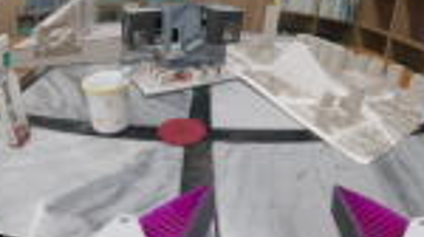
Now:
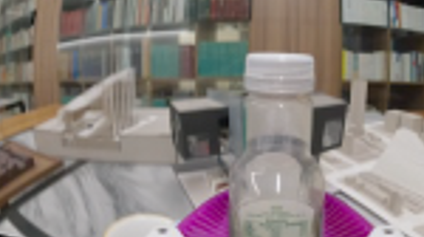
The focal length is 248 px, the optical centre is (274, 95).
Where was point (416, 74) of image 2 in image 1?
[346, 14]
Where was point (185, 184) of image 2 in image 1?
[128, 71]
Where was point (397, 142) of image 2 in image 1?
[291, 50]
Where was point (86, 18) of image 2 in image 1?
out of view
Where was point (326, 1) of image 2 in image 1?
out of view
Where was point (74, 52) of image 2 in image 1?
out of view
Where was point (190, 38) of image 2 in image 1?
out of view
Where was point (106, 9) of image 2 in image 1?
out of view
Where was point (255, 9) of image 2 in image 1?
out of view
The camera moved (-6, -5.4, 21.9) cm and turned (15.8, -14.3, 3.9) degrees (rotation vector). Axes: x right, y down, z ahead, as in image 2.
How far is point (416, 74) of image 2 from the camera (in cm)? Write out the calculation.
Same point in image 1: (346, 14)
Lens distortion: too large to triangulate
Depth ≈ 210.0 cm
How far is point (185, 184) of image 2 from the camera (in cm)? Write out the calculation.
Same point in image 1: (128, 71)
Lens distortion: too large to triangulate
Depth ≈ 49.3 cm
